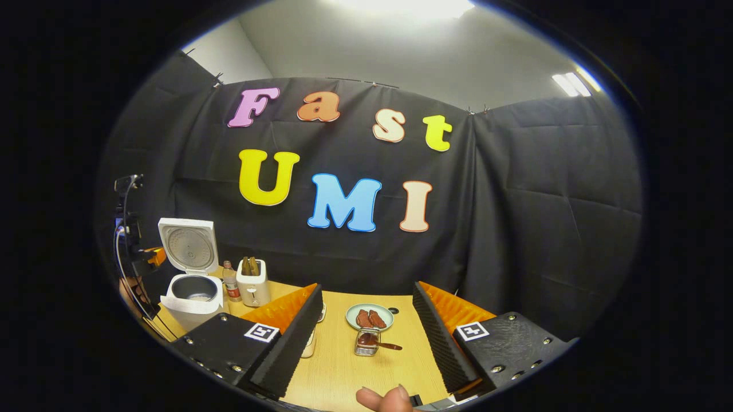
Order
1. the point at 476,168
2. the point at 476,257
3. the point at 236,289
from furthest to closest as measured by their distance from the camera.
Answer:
the point at 476,168, the point at 476,257, the point at 236,289

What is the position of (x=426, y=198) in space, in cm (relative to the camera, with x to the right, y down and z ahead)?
(31.4, -7.3, 95.7)

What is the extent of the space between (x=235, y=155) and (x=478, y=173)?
134.4cm

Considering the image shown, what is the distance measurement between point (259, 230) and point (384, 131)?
877 millimetres

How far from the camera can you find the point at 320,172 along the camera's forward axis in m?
0.846

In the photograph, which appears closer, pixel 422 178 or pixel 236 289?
pixel 236 289

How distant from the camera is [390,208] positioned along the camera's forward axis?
3.072 ft

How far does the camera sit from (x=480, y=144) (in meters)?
0.932

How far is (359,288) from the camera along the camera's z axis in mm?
947

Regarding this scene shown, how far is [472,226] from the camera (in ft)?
2.873

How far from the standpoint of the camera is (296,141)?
2.613ft

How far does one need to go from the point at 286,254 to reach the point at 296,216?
9.34 inches

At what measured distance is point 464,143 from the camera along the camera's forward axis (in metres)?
0.975

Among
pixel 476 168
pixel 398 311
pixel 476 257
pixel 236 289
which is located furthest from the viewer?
pixel 476 168

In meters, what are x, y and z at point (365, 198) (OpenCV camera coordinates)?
(-0.017, -0.067, 0.909)

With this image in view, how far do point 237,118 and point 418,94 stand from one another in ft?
3.800

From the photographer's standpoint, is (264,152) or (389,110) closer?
(264,152)

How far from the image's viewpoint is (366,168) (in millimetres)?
892

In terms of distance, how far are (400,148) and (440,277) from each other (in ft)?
2.772

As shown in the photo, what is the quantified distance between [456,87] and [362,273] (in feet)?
5.859

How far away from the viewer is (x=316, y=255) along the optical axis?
2.925 feet

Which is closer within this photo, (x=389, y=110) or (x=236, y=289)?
(x=236, y=289)

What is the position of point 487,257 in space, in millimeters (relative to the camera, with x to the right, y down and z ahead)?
(607, 273, 768)
